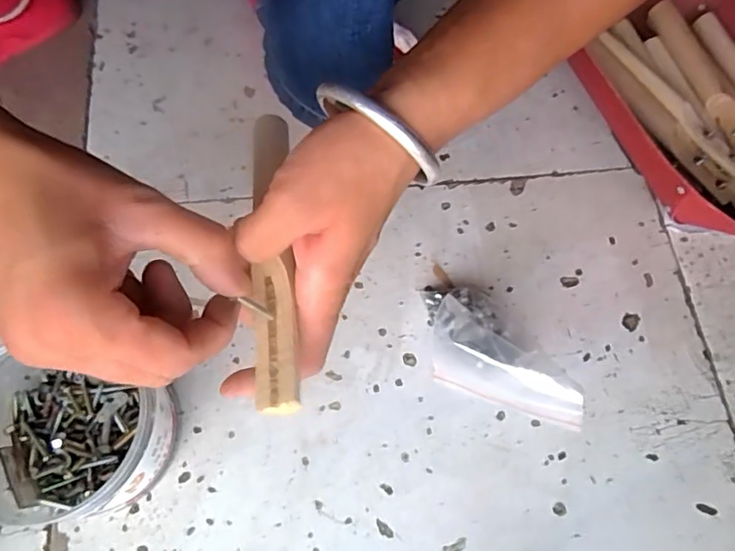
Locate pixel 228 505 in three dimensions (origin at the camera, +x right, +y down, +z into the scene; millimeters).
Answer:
(-98, 162, 386)

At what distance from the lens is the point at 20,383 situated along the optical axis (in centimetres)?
41.4

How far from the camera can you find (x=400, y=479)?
1.296ft

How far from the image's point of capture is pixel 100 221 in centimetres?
19.5

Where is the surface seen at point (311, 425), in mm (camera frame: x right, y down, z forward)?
(-41, 111, 407)

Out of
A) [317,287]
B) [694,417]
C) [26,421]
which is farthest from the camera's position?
[694,417]

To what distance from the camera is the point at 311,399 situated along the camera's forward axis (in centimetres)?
41.5

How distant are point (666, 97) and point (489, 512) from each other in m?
0.362

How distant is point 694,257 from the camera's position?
0.472 metres

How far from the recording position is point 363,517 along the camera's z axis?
385 millimetres

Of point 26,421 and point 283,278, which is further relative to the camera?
point 26,421

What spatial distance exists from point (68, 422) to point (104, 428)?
2.6 centimetres

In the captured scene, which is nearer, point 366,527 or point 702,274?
point 366,527

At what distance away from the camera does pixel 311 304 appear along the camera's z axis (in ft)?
0.773

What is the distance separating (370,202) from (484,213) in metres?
0.273

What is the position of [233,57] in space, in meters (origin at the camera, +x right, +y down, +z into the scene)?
(-0.130, -0.211, 0.532)

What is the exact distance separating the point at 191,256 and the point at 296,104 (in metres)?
0.178

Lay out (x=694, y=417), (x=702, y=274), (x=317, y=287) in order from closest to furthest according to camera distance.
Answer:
(x=317, y=287) → (x=694, y=417) → (x=702, y=274)

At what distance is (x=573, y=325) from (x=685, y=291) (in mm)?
109

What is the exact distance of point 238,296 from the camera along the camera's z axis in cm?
23.1

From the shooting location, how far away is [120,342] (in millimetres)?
190

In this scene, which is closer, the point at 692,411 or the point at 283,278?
the point at 283,278

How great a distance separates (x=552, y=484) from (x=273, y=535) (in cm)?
20.3
